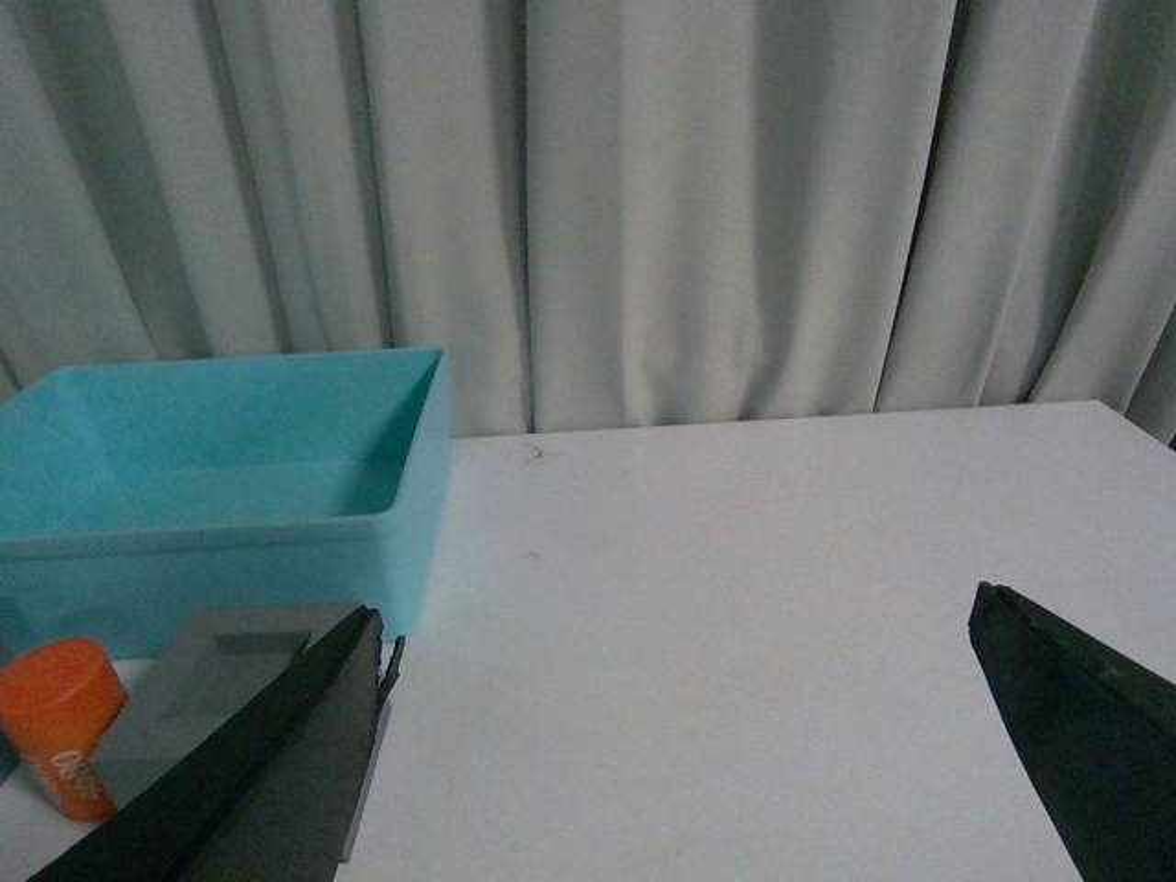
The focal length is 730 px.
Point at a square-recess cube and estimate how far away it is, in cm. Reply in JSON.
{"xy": [212, 678], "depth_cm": 34.9}
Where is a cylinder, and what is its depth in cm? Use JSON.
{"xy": [59, 723], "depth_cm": 32.9}
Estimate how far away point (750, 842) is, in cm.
34.2
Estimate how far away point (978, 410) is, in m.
0.688
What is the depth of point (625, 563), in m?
0.518
